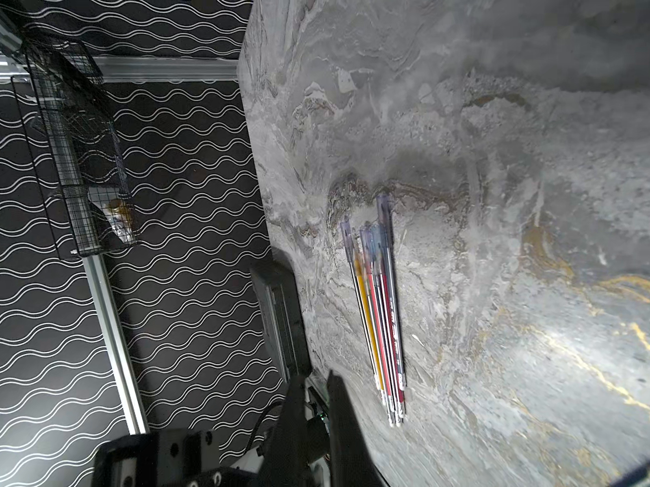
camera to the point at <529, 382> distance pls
17.1 cm
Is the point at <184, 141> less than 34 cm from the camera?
no
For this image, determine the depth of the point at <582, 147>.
12.5 cm
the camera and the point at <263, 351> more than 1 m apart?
no
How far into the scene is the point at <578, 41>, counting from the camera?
11.8 cm
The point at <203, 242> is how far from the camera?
71.0 cm
